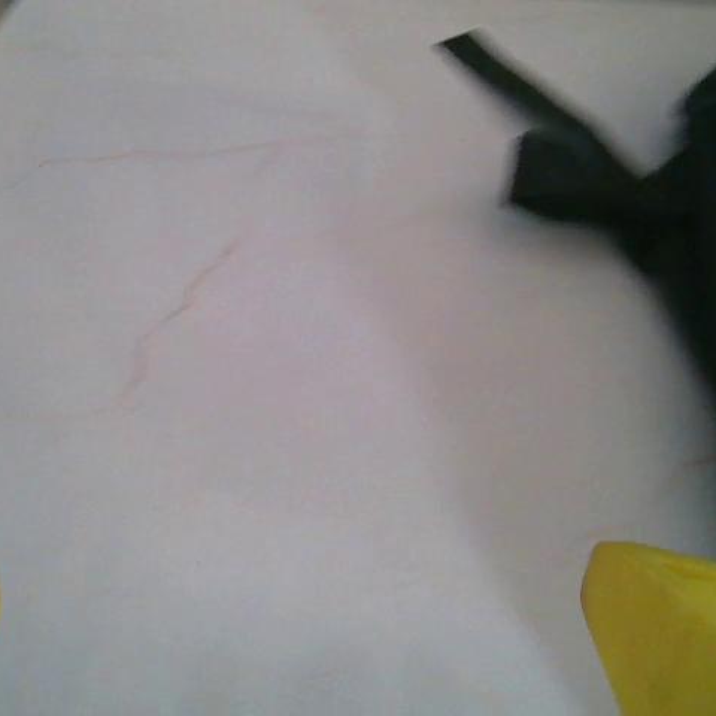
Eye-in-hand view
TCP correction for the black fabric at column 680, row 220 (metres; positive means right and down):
0.169, -0.017
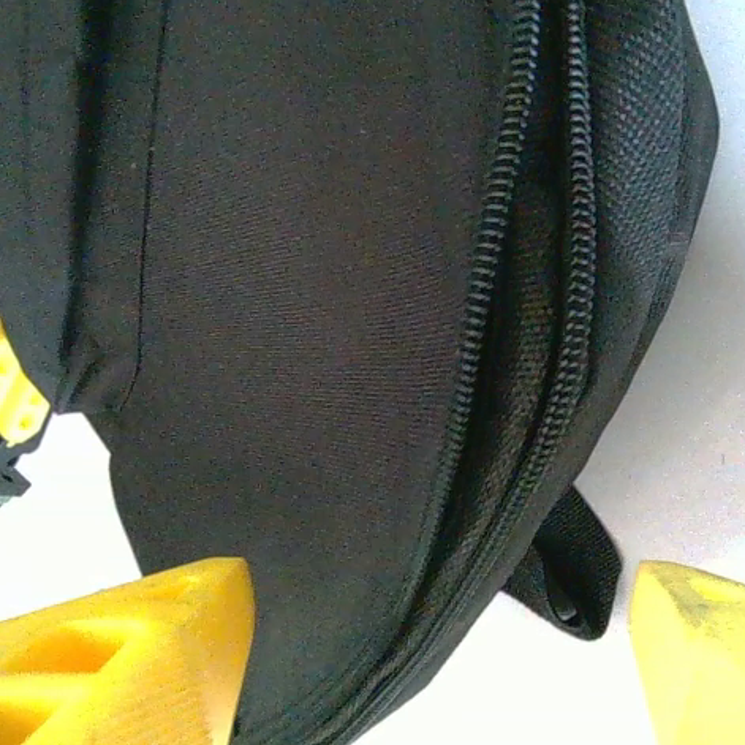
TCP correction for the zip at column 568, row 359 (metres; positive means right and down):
0.018, -0.032
